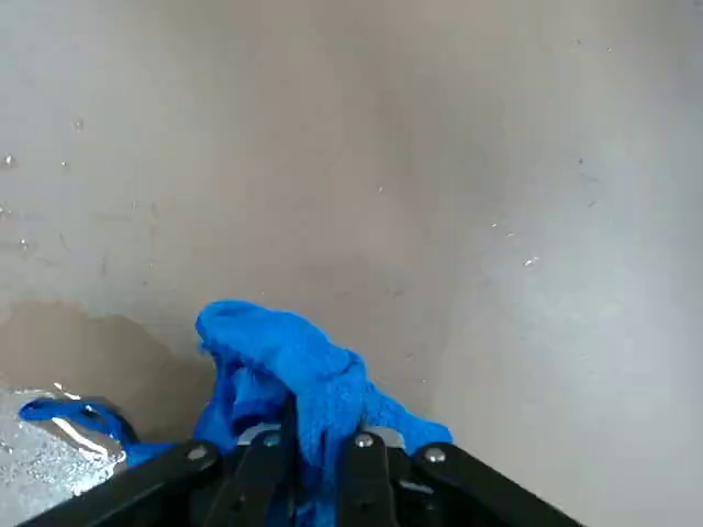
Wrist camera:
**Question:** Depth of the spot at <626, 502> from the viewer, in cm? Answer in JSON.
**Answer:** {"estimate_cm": 25.6}

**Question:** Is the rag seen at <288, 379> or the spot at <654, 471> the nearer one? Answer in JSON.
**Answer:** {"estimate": "rag seen at <288, 379>"}

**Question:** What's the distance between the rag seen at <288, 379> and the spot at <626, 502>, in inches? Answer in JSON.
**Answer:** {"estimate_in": 9.9}

